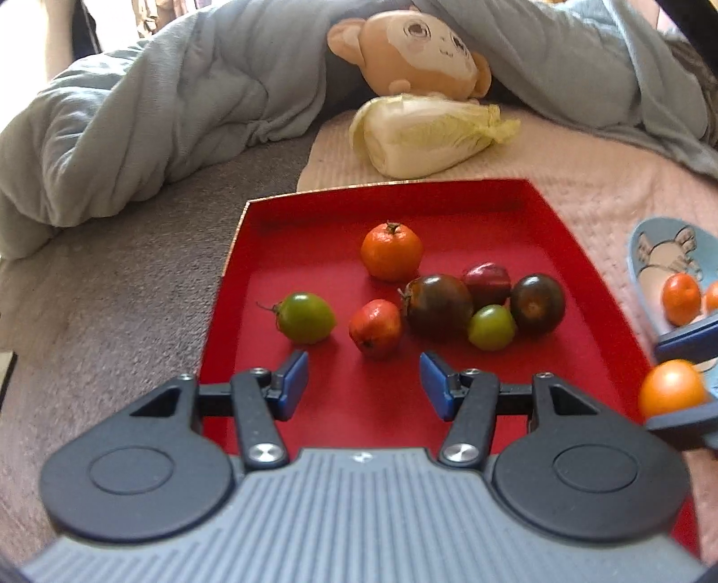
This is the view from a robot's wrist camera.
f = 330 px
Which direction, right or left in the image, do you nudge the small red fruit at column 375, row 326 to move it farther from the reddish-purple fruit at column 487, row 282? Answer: Left
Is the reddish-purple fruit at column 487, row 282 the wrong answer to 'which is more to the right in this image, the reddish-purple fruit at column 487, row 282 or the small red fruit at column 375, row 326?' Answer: No
